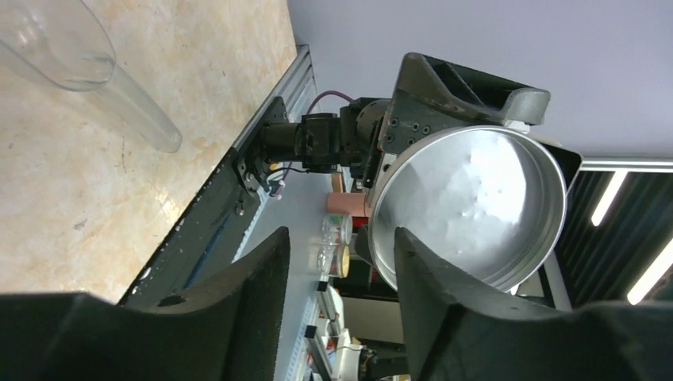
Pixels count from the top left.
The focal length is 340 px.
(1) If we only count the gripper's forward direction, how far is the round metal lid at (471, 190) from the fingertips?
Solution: ~0.6 in
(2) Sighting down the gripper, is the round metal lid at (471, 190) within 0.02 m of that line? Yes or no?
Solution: no
